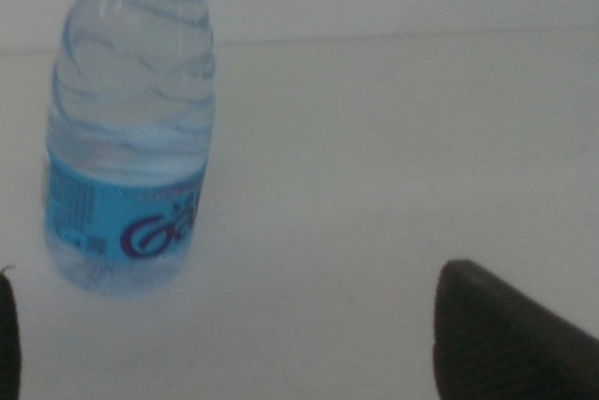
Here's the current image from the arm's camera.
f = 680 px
<question>How far must the end effector move forward until its tips are level with the bottle @ (129, 97) (cm)? Use a full sentence.</question>
<answer>Along the gripper's pointing direction, the bottle @ (129, 97) lies ahead of the fingertips by 12.5 cm.</answer>
<question>Measure the sideways offset of the bottle @ (129, 97) from the jaws. Report lengths in cm. Use a full sentence.</question>
<answer>For the fingers to line up with the bottle @ (129, 97), the hand should shift 2.8 cm to the left.</answer>
